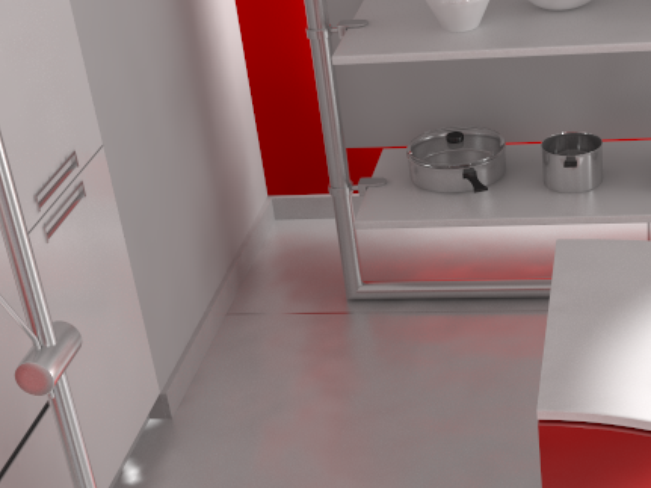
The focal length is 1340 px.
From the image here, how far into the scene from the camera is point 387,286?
14.2ft

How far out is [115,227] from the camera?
358 cm

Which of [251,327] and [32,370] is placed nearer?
[32,370]

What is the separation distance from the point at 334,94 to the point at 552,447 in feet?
6.68

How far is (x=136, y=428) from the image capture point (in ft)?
12.1

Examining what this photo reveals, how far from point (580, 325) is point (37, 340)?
6.01ft

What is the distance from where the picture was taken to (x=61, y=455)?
3.22 m

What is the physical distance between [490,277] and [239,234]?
0.88 meters

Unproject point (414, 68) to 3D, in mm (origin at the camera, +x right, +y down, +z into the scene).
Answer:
(287, -560, 4313)

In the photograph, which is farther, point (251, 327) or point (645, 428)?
point (251, 327)

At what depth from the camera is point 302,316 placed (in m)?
4.34

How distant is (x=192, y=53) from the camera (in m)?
4.22

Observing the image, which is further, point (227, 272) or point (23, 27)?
point (227, 272)

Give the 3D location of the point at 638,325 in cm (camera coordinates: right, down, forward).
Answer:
(56, 15, 237)

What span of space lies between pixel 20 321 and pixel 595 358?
176cm

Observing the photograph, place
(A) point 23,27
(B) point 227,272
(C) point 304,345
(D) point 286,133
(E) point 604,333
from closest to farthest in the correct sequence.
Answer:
(E) point 604,333
(A) point 23,27
(C) point 304,345
(B) point 227,272
(D) point 286,133

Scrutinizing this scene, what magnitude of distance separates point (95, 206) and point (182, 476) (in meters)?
0.77

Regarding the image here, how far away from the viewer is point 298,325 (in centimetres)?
429

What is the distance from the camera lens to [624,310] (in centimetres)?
242

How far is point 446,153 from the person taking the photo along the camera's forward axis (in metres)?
4.06

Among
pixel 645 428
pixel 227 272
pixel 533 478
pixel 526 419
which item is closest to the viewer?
pixel 645 428

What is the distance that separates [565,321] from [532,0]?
164 cm

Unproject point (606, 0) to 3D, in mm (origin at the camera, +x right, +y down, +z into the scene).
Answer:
(814, -703, 3873)
